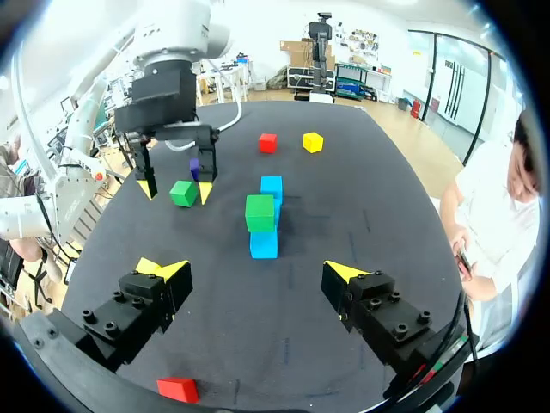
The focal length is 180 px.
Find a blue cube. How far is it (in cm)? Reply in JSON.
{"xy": [271, 184], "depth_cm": 25.5}
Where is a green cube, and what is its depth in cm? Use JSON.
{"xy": [260, 206], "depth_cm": 19.0}
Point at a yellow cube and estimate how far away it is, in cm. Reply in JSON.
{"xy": [312, 142], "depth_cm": 34.1}
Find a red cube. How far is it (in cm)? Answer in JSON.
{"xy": [268, 139], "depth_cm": 34.4}
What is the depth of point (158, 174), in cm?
34.4
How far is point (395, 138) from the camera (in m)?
2.019
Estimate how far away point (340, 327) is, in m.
0.145
